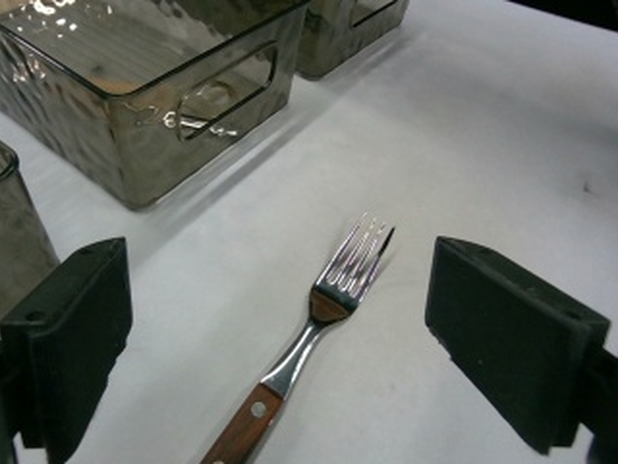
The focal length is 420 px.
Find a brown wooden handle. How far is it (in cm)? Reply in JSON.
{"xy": [240, 437], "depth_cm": 16.3}
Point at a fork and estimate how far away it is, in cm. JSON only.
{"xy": [344, 281], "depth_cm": 21.8}
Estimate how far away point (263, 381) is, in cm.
18.1
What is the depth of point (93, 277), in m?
0.078
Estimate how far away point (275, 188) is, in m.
0.257
